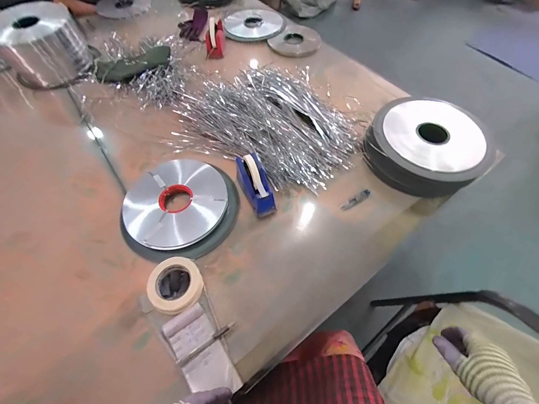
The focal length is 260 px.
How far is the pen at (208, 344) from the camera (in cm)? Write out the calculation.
Edges: (178, 365), (234, 322)
Real span across the line of sight: about 14.8 cm
Apparent span = sqrt((234 - 178)^2 + (365 - 322)^2) = 71 px
Distance from the camera = focal length * real span / apparent span = 260 * 14.8 / 71 = 54.2 cm
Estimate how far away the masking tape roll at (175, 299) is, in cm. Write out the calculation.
Edges: (175, 256), (175, 314)
Real span across the line of sight: about 13.4 cm
Apparent span = 314 - 256 = 58 px
Distance from the camera = focal length * real span / apparent span = 260 * 13.4 / 58 = 60.1 cm
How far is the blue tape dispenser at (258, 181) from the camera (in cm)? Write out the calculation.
Edges: (243, 156), (267, 215)
Real span across the line of sight: about 17.4 cm
Apparent span = sqrt((267 - 243)^2 + (215 - 156)^2) = 64 px
Distance from the camera = focal length * real span / apparent span = 260 * 17.4 / 64 = 70.7 cm
